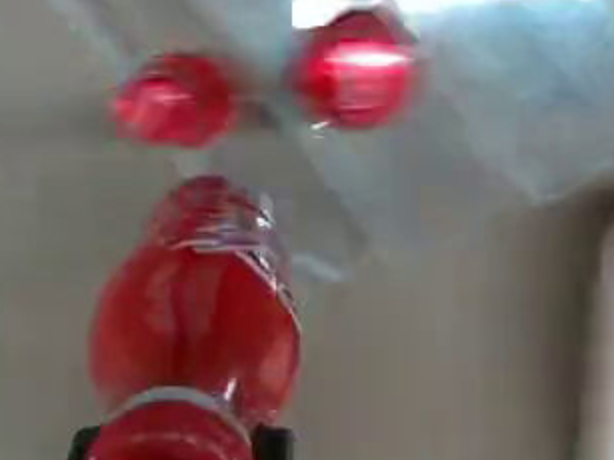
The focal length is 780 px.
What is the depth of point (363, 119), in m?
0.252
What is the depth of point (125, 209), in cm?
55.6
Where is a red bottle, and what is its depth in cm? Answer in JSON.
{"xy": [195, 335], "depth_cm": 17.1}
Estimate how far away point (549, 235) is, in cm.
50.6
